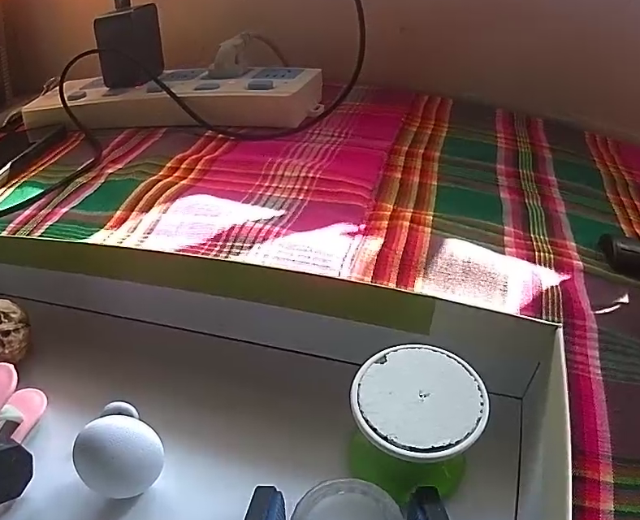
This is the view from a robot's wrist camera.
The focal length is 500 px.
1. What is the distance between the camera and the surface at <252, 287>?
About 15.7 centimetres from the camera.
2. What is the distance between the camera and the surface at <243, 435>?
About 14.3 centimetres from the camera.
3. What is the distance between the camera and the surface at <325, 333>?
About 15.9 centimetres from the camera.
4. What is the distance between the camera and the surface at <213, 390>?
About 15.6 centimetres from the camera.
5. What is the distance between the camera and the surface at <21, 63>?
About 49.6 centimetres from the camera.
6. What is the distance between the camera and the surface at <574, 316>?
About 18.9 centimetres from the camera.
